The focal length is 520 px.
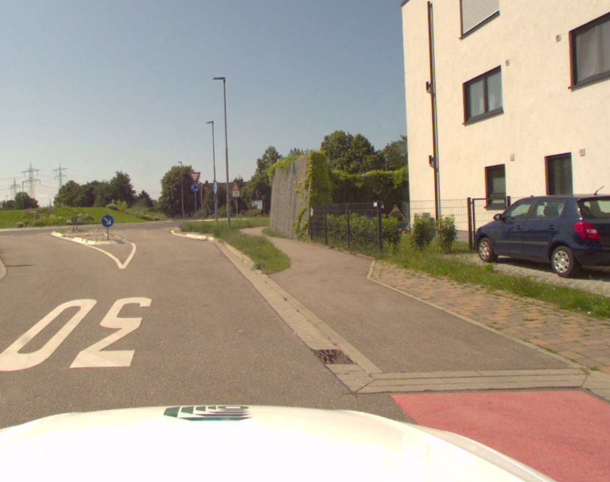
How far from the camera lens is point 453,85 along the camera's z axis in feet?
62.7

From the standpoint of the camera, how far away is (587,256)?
1012 cm

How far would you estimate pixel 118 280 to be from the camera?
35.5 feet

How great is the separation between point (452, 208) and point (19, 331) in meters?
16.2

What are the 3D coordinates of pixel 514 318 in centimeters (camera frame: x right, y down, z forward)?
(257, 96, 745)

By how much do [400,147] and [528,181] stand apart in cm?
6457

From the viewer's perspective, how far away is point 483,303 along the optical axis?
27.6ft

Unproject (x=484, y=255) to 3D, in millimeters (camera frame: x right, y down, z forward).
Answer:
(3900, 287, 13023)

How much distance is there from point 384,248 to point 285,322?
26.3 ft

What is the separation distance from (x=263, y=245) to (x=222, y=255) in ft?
4.83

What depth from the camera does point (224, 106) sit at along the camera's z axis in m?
25.9

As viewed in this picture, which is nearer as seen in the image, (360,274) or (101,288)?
(101,288)

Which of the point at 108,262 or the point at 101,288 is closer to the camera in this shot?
the point at 101,288

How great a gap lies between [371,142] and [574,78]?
62.5m

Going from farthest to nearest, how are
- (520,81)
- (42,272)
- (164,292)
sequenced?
1. (520,81)
2. (42,272)
3. (164,292)

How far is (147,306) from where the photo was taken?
8095mm

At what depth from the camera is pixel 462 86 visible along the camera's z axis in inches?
728

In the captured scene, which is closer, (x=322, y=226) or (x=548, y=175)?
(x=548, y=175)

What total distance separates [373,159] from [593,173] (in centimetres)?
6044

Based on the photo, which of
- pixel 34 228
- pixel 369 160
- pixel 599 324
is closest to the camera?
pixel 599 324

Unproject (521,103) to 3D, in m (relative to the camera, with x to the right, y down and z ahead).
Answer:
(5.72, -3.77, 15.62)

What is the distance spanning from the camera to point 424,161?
855 inches

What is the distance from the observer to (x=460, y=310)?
800 cm
